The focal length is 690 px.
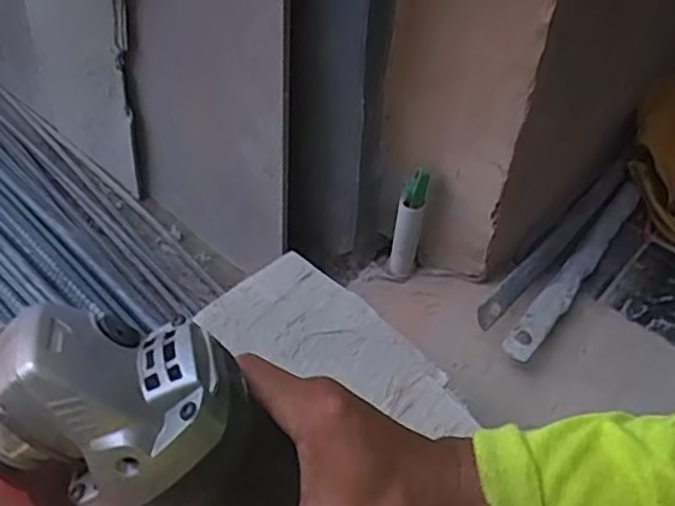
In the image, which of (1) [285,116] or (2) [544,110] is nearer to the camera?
(1) [285,116]

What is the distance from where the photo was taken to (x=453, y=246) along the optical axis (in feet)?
2.363

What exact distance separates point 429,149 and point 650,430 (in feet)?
1.196

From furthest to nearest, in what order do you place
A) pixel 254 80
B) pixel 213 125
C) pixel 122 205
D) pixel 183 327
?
pixel 122 205
pixel 213 125
pixel 254 80
pixel 183 327

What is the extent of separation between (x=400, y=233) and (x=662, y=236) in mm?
296

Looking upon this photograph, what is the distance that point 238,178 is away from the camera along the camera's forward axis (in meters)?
0.749

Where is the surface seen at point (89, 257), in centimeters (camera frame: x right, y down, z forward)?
(-28.6, 0.5, 78.7)

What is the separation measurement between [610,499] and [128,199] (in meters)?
0.737

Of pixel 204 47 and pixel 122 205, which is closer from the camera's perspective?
pixel 204 47

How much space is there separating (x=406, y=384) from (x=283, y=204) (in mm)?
228

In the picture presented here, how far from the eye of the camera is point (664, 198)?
2.470 ft

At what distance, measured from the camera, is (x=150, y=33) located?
687mm

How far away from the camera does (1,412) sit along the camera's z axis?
23.7 cm

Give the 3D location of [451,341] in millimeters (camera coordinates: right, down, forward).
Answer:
(118, 92, 719)

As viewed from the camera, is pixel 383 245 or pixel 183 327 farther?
pixel 383 245

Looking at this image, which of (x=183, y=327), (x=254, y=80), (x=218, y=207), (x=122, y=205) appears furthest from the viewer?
(x=122, y=205)

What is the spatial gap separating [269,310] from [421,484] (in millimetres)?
384

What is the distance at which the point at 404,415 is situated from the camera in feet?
1.978

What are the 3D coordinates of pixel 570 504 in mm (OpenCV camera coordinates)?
(102, 110, 304)

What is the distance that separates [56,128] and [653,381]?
2.686ft

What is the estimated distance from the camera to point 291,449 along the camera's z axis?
0.994 feet

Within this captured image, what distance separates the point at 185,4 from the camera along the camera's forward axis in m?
0.630

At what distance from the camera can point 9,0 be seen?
819mm
